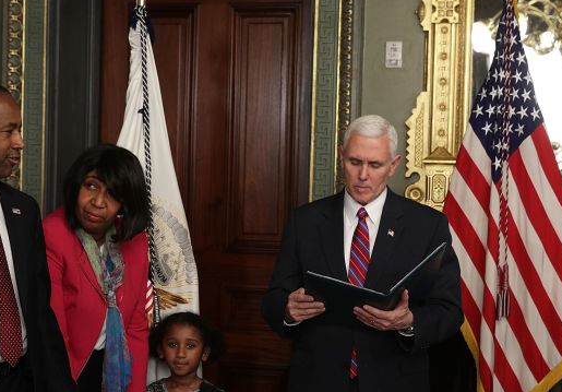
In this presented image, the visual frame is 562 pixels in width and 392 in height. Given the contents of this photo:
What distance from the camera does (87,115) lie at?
5240 mm

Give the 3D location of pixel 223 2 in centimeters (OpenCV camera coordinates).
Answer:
(-28, -94, 519)

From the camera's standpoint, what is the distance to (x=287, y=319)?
3004mm

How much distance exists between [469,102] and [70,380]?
2.46 meters

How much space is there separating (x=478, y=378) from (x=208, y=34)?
84.9 inches

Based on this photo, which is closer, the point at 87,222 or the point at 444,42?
the point at 87,222

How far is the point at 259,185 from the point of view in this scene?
16.9ft

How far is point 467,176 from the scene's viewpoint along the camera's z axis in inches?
165

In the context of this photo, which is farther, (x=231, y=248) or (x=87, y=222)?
(x=231, y=248)

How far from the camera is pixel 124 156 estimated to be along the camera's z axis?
129 inches

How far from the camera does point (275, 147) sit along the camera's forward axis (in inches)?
202

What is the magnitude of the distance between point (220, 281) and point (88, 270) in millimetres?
1940

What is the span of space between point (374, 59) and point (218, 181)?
0.99m

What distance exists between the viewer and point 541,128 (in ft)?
13.5

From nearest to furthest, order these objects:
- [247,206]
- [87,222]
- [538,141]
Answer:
[87,222], [538,141], [247,206]

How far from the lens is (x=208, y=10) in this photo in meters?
5.19

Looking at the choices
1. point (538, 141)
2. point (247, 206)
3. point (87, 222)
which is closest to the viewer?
point (87, 222)

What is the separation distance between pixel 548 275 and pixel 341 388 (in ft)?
4.44

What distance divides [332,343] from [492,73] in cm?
167

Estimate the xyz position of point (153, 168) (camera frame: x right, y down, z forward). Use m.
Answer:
(-0.51, -0.11, 4.25)

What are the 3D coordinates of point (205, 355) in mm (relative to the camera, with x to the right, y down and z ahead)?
(-272, 576, 3816)

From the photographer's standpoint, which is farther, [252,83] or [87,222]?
[252,83]

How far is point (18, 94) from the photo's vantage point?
4936 millimetres
